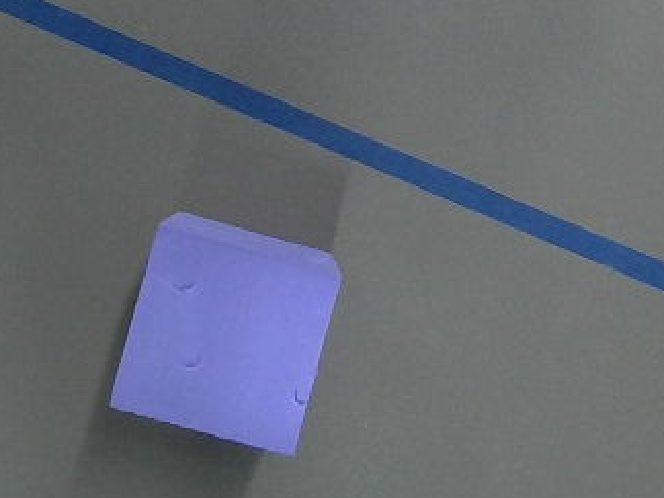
Report the depth value at the surface at 54,355.
1. 36.7 centimeters
2. 54.0 centimeters
1
Report the depth value at the surface at 259,197.
1. 36.6 centimeters
2. 69.6 centimeters
1
Report the depth value at the surface at 15,195.
1. 35.9 centimeters
2. 25.4 centimeters
1
